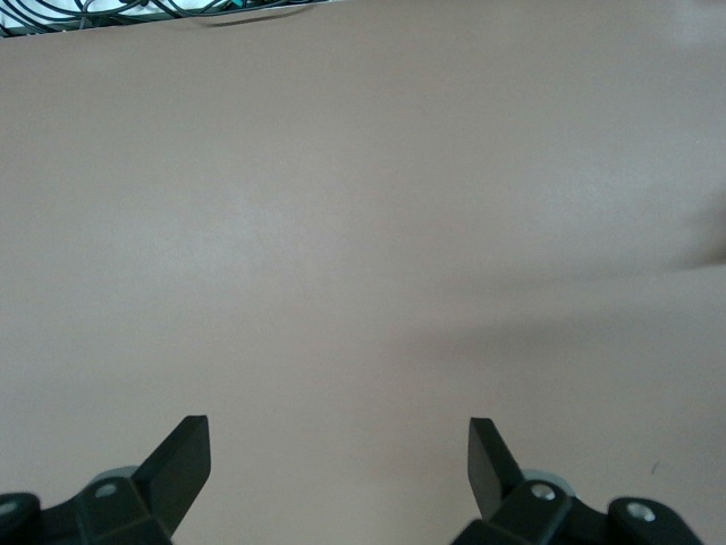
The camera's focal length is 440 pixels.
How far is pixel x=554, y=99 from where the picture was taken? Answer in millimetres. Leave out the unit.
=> 588
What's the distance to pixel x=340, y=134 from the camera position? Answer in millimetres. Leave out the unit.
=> 596
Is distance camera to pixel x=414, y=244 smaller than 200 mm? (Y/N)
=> N
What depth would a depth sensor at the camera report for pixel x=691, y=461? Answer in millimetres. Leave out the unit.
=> 606
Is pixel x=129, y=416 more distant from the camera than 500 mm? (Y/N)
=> Y
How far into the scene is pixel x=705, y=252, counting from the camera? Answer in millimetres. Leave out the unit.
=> 593
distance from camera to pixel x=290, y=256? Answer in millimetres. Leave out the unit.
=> 606
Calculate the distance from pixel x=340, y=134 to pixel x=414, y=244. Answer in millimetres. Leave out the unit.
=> 180
